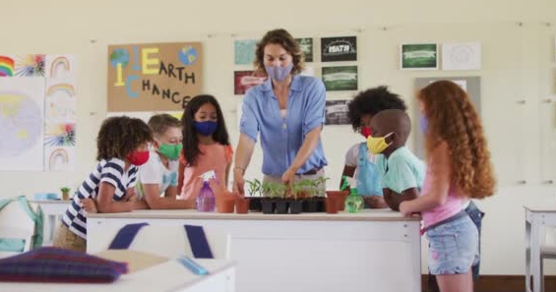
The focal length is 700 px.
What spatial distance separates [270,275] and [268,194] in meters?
0.33

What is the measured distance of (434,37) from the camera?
5.17m

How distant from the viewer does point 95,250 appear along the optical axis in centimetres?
273

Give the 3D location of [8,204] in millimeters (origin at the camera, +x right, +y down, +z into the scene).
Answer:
(-2010, 433, 5219)

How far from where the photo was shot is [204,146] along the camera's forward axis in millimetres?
3563

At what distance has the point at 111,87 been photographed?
5.56 m

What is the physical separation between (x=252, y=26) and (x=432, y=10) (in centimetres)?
136

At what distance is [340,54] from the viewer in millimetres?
5244

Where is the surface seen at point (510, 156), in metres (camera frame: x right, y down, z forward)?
(1.68, 0.08, 5.07)

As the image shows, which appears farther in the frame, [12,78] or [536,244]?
[12,78]

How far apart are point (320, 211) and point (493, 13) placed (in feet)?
9.71

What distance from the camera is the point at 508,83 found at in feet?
16.7

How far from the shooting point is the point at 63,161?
18.5 feet

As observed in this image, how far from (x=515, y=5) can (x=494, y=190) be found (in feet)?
9.79

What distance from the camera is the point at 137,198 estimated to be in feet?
10.6

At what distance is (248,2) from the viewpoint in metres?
5.41

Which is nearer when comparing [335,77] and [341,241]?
[341,241]

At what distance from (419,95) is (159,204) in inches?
49.3

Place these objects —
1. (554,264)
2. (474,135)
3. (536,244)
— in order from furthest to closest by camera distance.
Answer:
(554,264)
(536,244)
(474,135)

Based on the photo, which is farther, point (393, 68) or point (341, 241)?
point (393, 68)

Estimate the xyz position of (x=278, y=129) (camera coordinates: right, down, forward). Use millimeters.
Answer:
(0, -77, 3207)

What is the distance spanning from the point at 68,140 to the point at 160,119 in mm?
2088

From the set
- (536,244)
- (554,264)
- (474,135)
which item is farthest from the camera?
(554,264)
